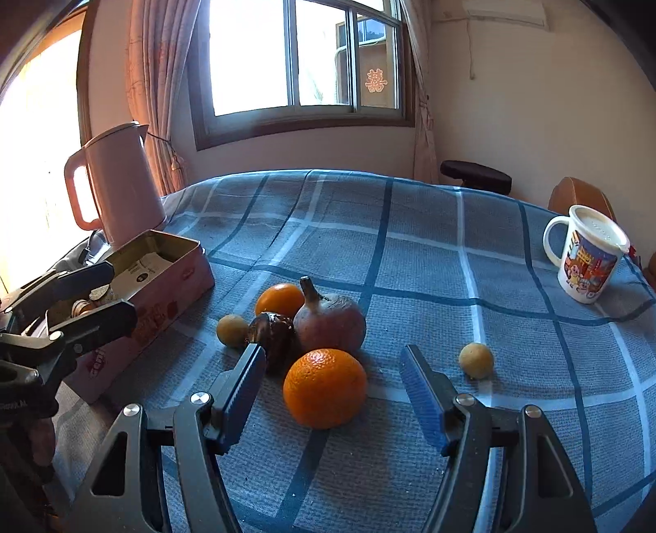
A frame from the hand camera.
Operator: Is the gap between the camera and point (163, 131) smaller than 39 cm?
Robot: Nope
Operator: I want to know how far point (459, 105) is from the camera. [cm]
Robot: About 164.7 cm
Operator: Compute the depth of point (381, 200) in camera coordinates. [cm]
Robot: About 33.0 cm
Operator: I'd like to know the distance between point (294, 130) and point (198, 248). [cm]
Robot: About 129.9 cm
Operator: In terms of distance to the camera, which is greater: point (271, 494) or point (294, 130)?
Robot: Point (294, 130)
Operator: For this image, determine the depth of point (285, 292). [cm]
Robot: About 19.1 cm
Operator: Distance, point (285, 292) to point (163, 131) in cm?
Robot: About 102.9 cm
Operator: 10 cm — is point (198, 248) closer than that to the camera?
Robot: Nope
